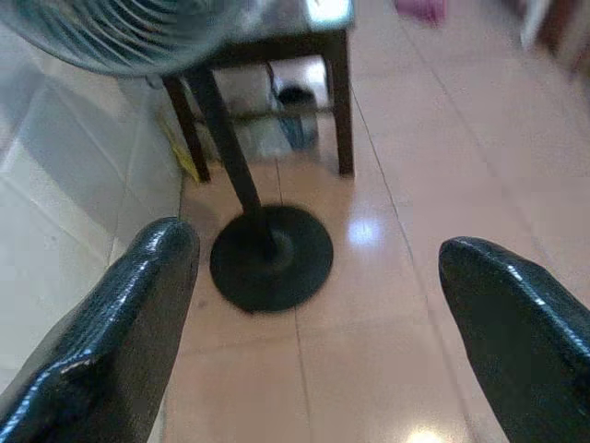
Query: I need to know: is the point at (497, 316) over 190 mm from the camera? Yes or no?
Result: No.
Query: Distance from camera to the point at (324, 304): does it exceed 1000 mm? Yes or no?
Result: No.
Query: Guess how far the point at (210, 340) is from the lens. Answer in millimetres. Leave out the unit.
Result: 813
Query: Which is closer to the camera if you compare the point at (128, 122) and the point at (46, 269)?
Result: point at (46, 269)
